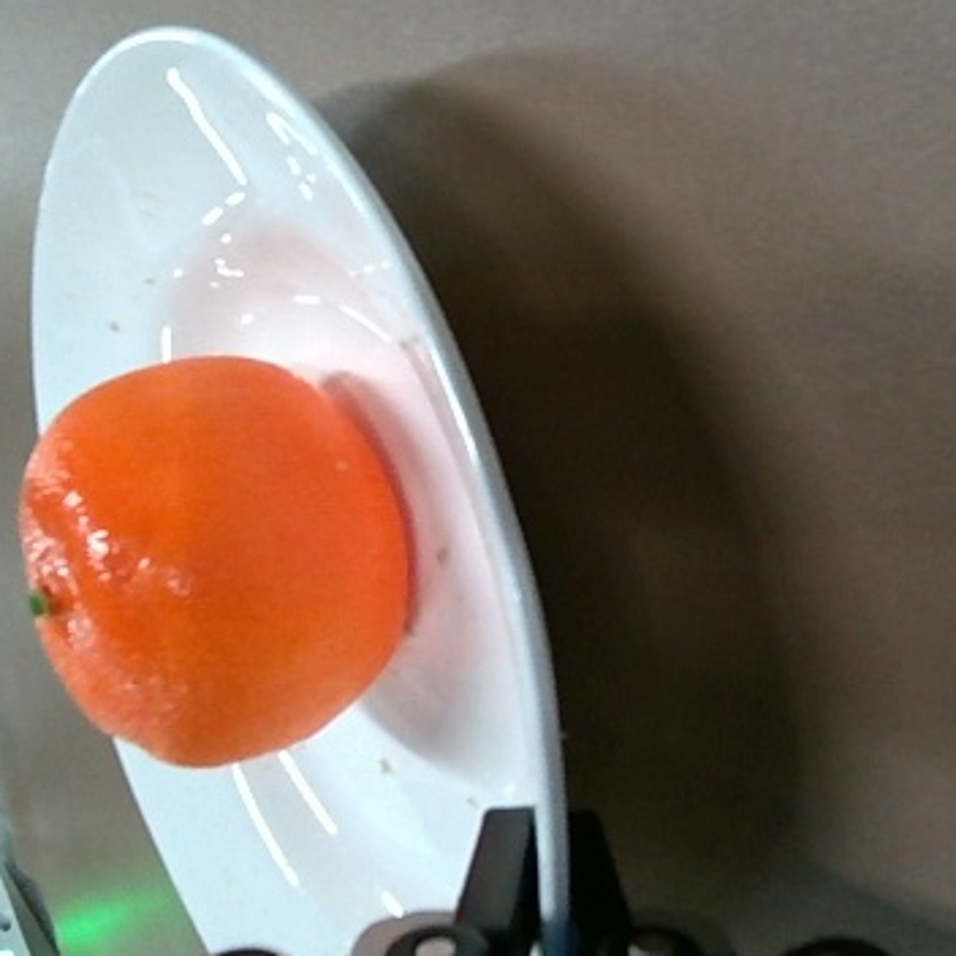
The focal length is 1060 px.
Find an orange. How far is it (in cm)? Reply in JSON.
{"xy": [213, 528], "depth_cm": 16.8}
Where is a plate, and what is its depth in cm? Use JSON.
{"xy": [213, 224], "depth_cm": 20.9}
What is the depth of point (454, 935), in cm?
12.1
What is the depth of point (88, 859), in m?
0.535
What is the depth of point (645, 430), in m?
0.156
